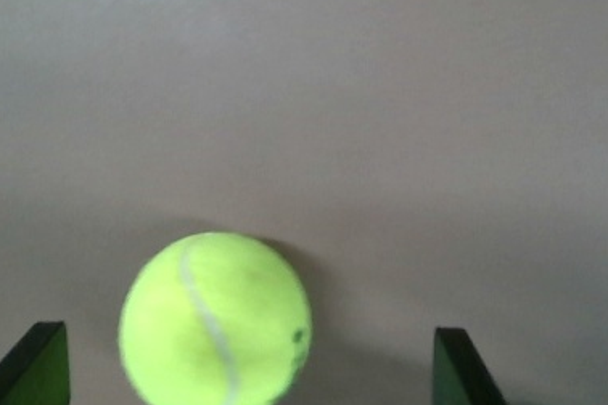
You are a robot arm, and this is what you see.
The tennis ball sits 19.3 centimeters from the camera.
The side offset from the fingertips to the tennis ball works out to 1.4 centimeters left.
